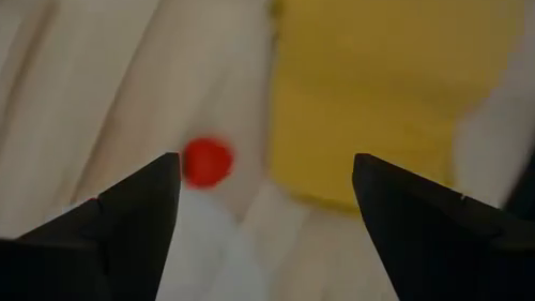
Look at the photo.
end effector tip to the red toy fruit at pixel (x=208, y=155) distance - 15.6 centimeters
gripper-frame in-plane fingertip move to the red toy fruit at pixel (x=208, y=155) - left by 3.1 centimeters, down by 6.5 centimeters
